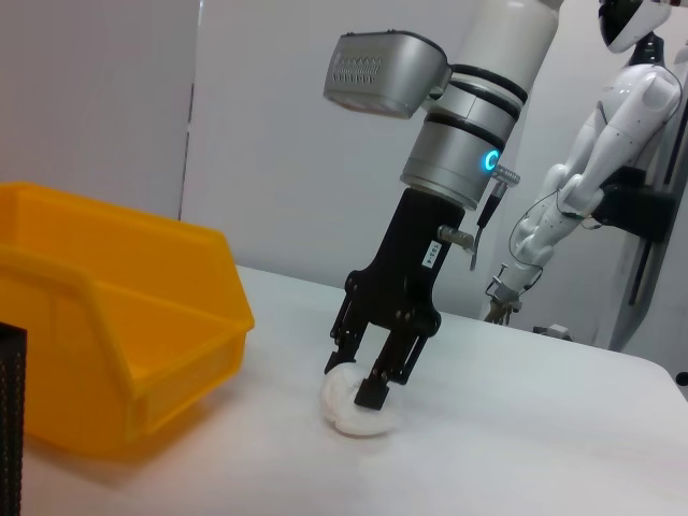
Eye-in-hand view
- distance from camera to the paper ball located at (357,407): 454 millimeters.
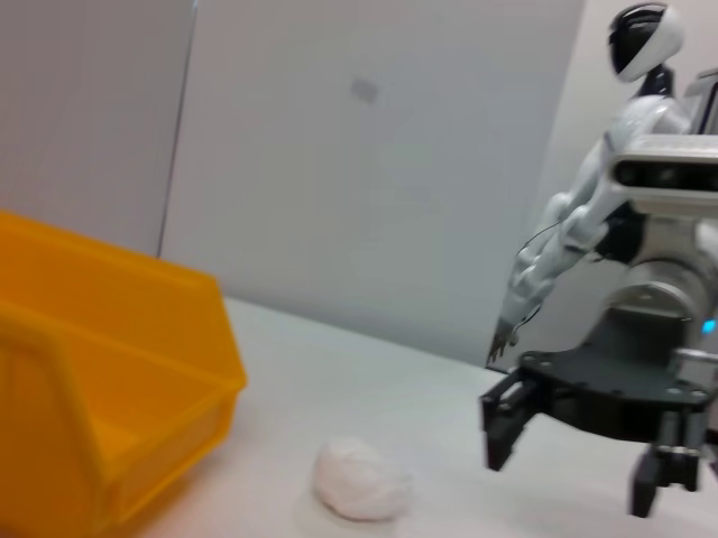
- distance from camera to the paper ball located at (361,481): 406 millimeters.
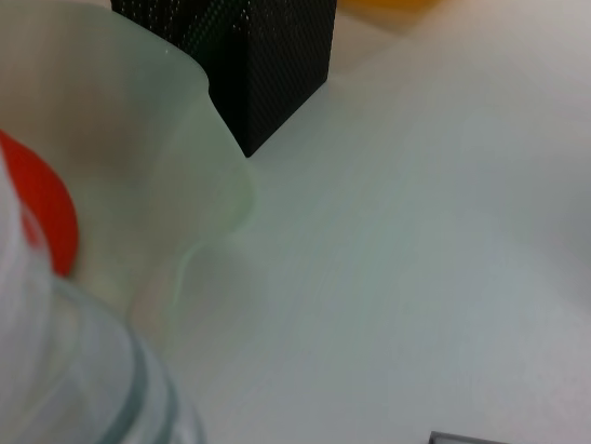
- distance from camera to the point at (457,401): 224 millimeters.
